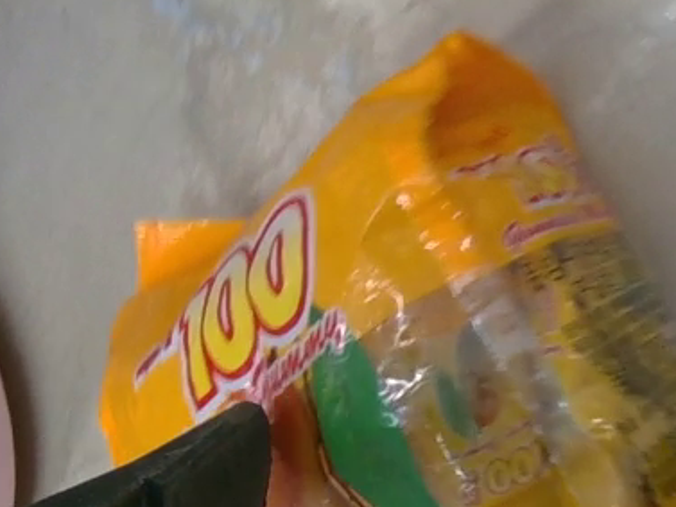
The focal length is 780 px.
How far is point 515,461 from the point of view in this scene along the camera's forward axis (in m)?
0.122

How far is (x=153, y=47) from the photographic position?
10.83 inches

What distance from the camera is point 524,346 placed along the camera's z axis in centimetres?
12.3

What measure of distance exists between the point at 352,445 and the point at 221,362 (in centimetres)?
3.8

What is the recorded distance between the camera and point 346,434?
0.138m

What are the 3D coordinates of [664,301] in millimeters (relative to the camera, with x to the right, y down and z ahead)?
(78, 11, 176)

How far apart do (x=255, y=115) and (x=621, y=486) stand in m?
0.171

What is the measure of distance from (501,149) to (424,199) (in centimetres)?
2.2

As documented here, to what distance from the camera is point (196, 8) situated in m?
0.262

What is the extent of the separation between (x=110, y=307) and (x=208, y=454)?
7.48 inches

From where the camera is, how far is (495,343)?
4.87 inches

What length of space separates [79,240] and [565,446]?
23.0 cm

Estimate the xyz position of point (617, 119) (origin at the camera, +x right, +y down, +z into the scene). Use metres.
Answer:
(0.066, -0.033, 0.181)

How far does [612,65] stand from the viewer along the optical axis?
18.1 centimetres

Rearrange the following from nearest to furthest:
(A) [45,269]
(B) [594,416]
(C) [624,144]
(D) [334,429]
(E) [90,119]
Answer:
(B) [594,416] → (D) [334,429] → (C) [624,144] → (E) [90,119] → (A) [45,269]

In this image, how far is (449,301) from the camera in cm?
12.7

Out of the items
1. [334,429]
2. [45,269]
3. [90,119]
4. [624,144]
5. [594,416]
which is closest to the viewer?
[594,416]

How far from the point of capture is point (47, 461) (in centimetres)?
33.5

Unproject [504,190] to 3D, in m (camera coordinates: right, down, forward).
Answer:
(0.030, -0.011, 0.137)

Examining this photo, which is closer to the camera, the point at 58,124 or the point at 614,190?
the point at 614,190

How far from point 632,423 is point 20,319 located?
27.4 centimetres

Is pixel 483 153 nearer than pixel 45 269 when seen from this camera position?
Yes

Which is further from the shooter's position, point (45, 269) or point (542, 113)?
point (45, 269)
